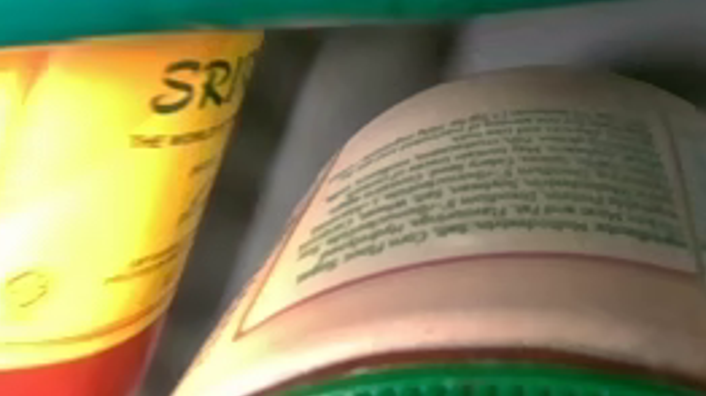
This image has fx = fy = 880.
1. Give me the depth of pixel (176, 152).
Roughly 4.0 inches
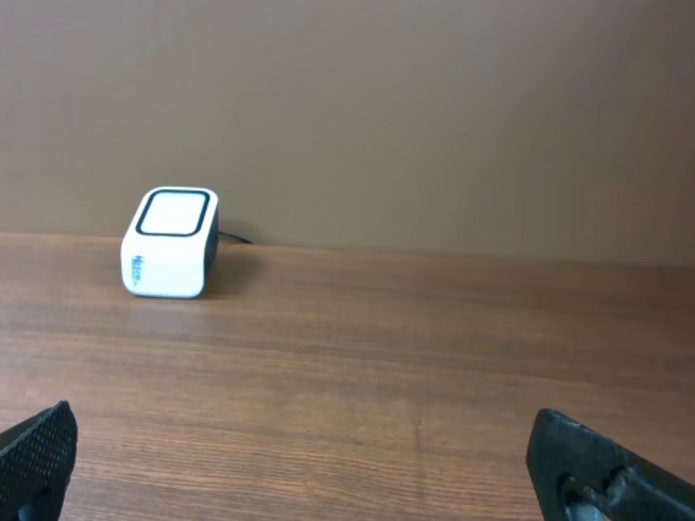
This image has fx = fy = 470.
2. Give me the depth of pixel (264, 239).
Roughly 24.8 inches
